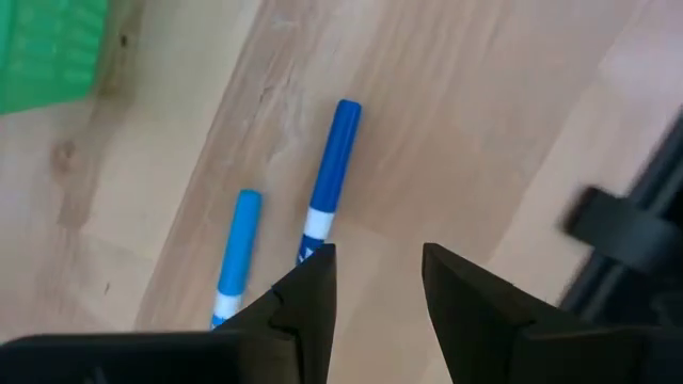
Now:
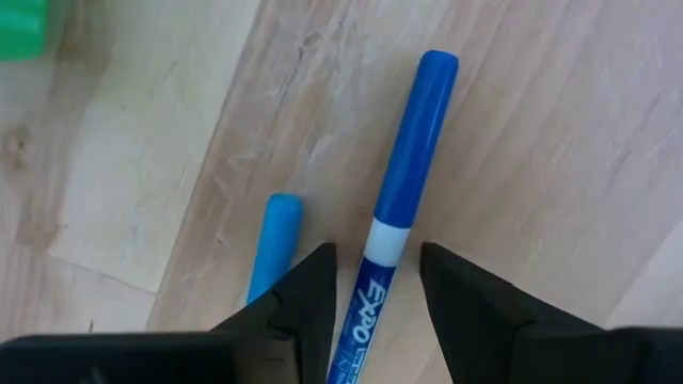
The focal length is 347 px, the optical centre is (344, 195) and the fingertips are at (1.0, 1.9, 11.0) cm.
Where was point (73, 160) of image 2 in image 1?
[102, 166]
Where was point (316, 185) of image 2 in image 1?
[272, 183]
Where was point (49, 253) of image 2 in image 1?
[81, 232]
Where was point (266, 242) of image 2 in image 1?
[237, 224]
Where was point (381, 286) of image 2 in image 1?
[312, 247]
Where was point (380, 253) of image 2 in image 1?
[314, 230]
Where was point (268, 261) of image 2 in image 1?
[238, 239]
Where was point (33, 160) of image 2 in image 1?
[76, 165]
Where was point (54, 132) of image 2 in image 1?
[92, 146]
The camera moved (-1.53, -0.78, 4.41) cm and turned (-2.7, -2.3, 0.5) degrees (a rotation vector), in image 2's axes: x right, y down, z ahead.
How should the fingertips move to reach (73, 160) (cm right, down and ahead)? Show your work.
Same point in image 1: (102, 166)
Lens distortion: small
Corrected for the turn = (102, 166) rotated by (2.7, 2.3, -0.5) degrees = (121, 152)
Disparity in x = 121 - 73 = 48 px
Pixels from centre = 121 - 344 = -223 px
Depth = (focal length * move right - pixels from centre * move ahead) / disparity = (347 * (-1.53) - (-223) * 4.41) / 48 = (-530.91 - (-983.43)) / 48 = 452.52 / 48 = 9.4 cm
Right of the camera: about -7.5 cm
Down from the camera: about -1.0 cm
Offset = (right, down, depth) - fingertips = (-7.5, -1.0, 9.4) - (1.0, 1.9, 11.0) = (-8.5, -2.9, -1.6) cm
Between the fingers? no
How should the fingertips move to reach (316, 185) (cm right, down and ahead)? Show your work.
Same point in image 1: (272, 183)
Lens distortion: small
Corrected for the turn = (272, 183) rotated by (2.7, 2.3, -0.5) degrees = (286, 167)
Disparity in x = 286 - 316 = -30 px
Pixels from centre = 286 - 344 = -58 px
Depth = (focal length * move right - pixels from centre * move ahead) / disparity = (347 * (-1.53) - (-58) * 4.41) / (-30) = (-530.91 - (-255.78)) / (-30) = -275.13 / (-30) = 9.2 cm
Right of the camera = (x - centre x) * depth / focal length = (316 - 344) * 9.2 / 347 = -0.7 cm
Down from the camera = (y - centre y) * depth / focal length = (185 - 195) * 9.2 / 347 = -0.3 cm
Offset = (right, down, depth) - fingertips = (-0.7, -0.3, 9.2) - (1.0, 1.9, 11.0) = (-1.7, -2.2, -1.8) cm
Between the fingers? no
